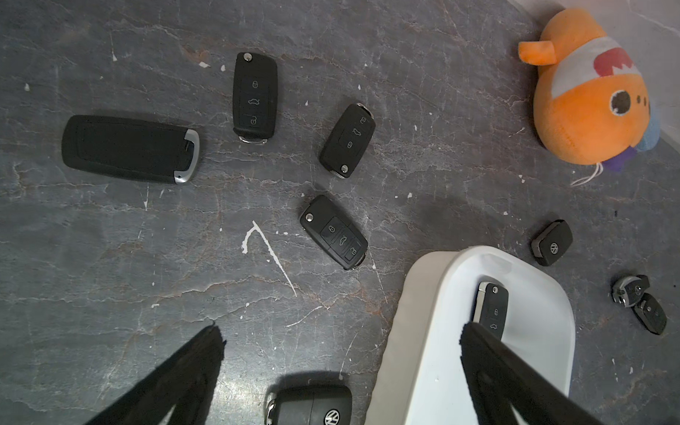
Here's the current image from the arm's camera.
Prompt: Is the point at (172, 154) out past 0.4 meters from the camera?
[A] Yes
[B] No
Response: B

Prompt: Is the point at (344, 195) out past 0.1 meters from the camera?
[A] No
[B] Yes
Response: B

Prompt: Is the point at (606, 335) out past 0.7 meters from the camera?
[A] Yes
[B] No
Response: B

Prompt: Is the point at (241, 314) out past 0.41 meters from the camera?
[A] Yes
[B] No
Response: B

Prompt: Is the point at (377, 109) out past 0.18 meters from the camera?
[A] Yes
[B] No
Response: A

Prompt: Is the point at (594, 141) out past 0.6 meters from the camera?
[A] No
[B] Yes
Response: A

